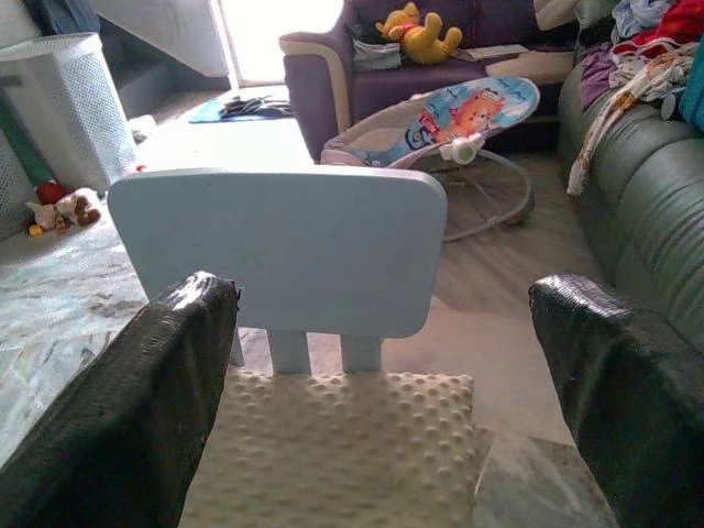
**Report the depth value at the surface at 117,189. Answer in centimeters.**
around 49.5 cm

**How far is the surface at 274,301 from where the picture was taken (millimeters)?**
around 524 mm

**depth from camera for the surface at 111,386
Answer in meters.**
around 0.061 m

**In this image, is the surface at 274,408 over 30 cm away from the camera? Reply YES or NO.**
YES

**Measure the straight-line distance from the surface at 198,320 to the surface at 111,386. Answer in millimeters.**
around 20 mm

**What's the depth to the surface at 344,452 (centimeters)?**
around 45.6 cm

